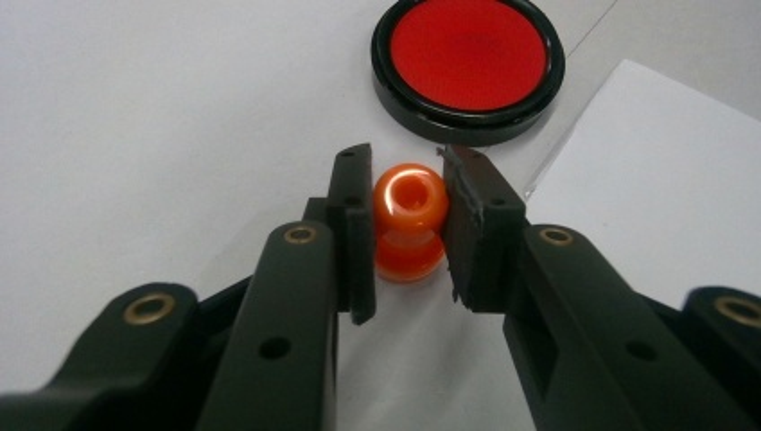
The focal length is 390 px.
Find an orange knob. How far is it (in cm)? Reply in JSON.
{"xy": [410, 202], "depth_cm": 10.3}
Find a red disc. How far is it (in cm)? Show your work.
Pixel: (469, 56)
Endpoints: (392, 55), (544, 55)
Span in the image = 544 - 392 = 152 px
Real span ≈ 5.4 cm
Depth = focal length × real span / span in the image = 390 × 5.4 / 152 = 13.9 cm
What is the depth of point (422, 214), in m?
0.10
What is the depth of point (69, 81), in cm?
14.5
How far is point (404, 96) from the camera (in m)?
0.13
